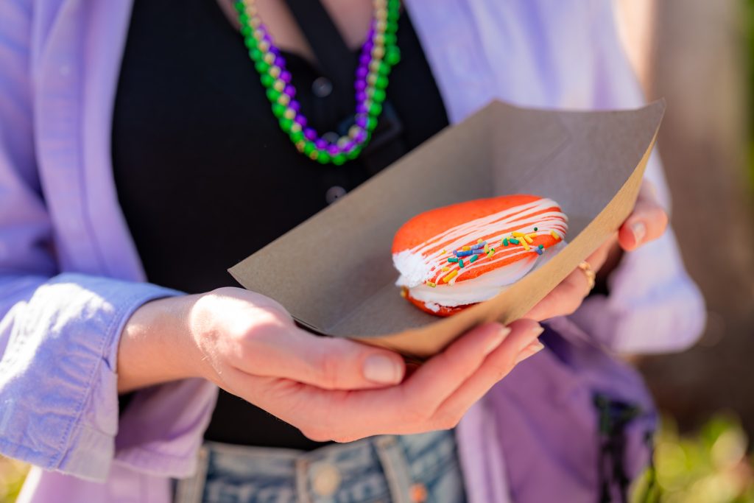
What's the z-distance of the spot at pixel column 518, row 120 from the camera, in cm?
47.3 cm

The orange cookie or the spot at pixel column 417, row 78, farther from camera?
The spot at pixel column 417, row 78

Find the distance between the kraft paper food boat and the camera. (Unit: cm)
47.7 cm

For this image, is the spot at pixel column 20, row 227 less than 20 cm away from the camera? (Y/N)
N

What is the depth value of the spot at pixel column 138, row 101, in cm?
45.7 cm

